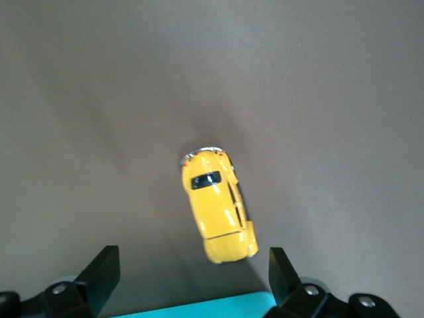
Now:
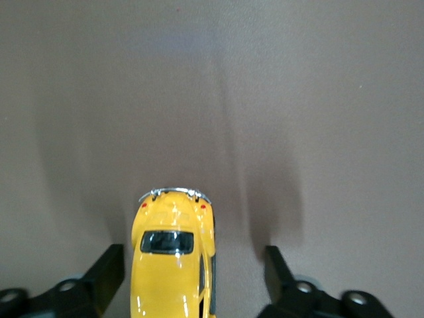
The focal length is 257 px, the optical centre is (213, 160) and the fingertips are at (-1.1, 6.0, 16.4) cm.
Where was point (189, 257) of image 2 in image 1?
[221, 184]
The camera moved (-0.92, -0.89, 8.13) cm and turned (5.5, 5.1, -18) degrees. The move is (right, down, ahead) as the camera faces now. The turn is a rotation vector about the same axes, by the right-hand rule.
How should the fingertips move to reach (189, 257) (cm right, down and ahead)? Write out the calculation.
In image 1: (221, 184)
Lens distortion: small
Without the rotation = (221, 184) rotated by (-5.5, -5.1, 18) degrees = (187, 207)
Shift in y = 207 - 257 = -50 px
Pixels from centre = 207 - 160 = 47 px
Depth = (focal length × move down - pixels from centre × move ahead) / shift = (257 × (-0.89) - 47 × 8.13) / (-50) = (-228.73 - 382.11) / (-50) = -610.84 / (-50) = 12.2 cm
Right of the camera = (x - centre x) × depth / focal length = (189 - 213) × 12.2 / 257 = -1.1 cm
Down from the camera = (y - centre y) × depth / focal length = (257 - 160) × 12.2 / 257 = 4.6 cm
Offset = (right, down, depth) - fingertips = (-1.1, 4.6, 12.2) - (-1.1, 6.0, 16.4) = (0.0, -1.4, -4.2) cm
Is that point where the fingertips would close? maybe
